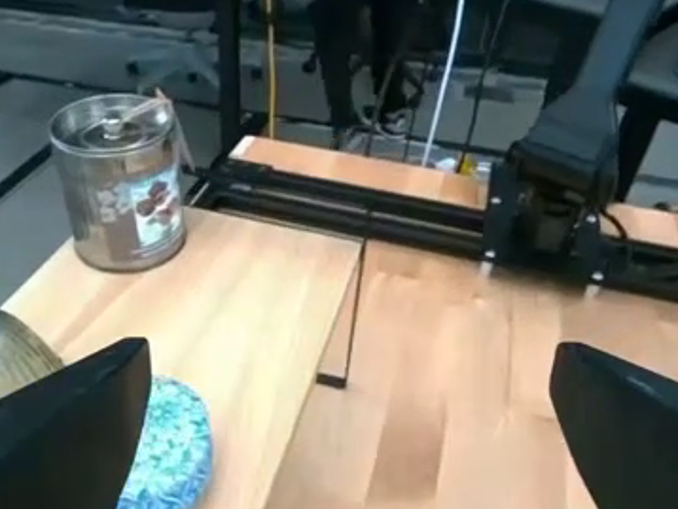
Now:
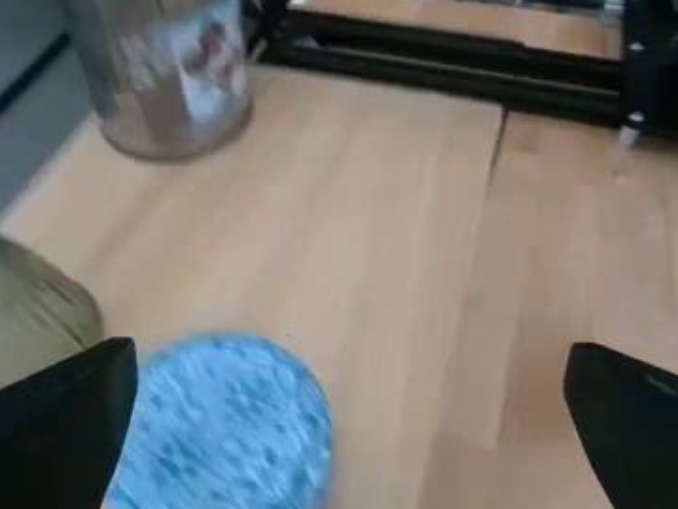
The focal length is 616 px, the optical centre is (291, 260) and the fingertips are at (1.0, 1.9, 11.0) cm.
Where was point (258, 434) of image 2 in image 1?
[163, 430]
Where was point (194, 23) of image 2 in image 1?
[146, 182]
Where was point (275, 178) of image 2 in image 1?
[198, 288]
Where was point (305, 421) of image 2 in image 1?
[193, 424]
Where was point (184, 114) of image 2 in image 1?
[136, 240]
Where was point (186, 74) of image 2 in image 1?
[139, 214]
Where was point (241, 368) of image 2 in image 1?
[156, 395]
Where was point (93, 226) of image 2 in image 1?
[64, 316]
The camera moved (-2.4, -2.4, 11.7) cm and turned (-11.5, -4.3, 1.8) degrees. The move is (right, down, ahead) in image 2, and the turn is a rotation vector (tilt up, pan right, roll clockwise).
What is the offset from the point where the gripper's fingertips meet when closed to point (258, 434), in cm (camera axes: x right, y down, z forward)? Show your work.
In image 1: (163, 430)
Lens distortion: small
Corrected for the turn = (163, 430) rotated by (11.5, 4.3, -1.8) degrees = (217, 304)
Disparity in y = 304 − 434 = -130 px
Pixels from centre = 304 − 260 = 44 px
Depth = (focal length × move down − pixels from centre × move ahead) / disparity = (616 × (-2.4) − 44 × 11.7) / (-130) = (-1478.4 − 514.8) / (-130) = -1993.2 / (-130) = 15.3 cm
Right of the camera = (x − centre x) × depth / focal length = (258 − 291) × 15.3 / 616 = -0.8 cm
Down from the camera = (y − centre y) × depth / focal length = (434 − 260) × 15.3 / 616 = 4.3 cm
Offset = (right, down, depth) − fingertips = (-0.8, 4.3, 15.3) − (1.0, 1.9, 11.0) = (-1.8, 2.4, 4.3) cm
Would closing now pinch that exact spot? no
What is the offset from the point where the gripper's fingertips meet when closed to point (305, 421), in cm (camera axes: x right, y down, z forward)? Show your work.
In image 1: (193, 424)
Lens distortion: small
Corrected for the turn = (193, 424) rotated by (11.5, 4.3, -1.8) degrees = (246, 298)
Disparity in y = 298 − 421 = -123 px
Pixels from centre = 298 − 260 = 38 px
Depth = (focal length × move down − pixels from centre × move ahead) / disparity = (616 × (-2.4) − 38 × 11.7) / (-123) = (-1478.4 − 444.6) / (-123) = -1923 / (-123) = 15.6 cm
Right of the camera = (x − centre x) × depth / focal length = (305 − 291) × 15.6 / 616 = 0.4 cm
Down from the camera = (y − centre y) × depth / focal length = (421 − 260) × 15.6 / 616 = 4.1 cm
Offset = (right, down, depth) − fingertips = (0.4, 4.1, 15.6) − (1.0, 1.9, 11.0) = (-0.6, 2.2, 4.6) cm
Would closing now pinch that exact spot? no
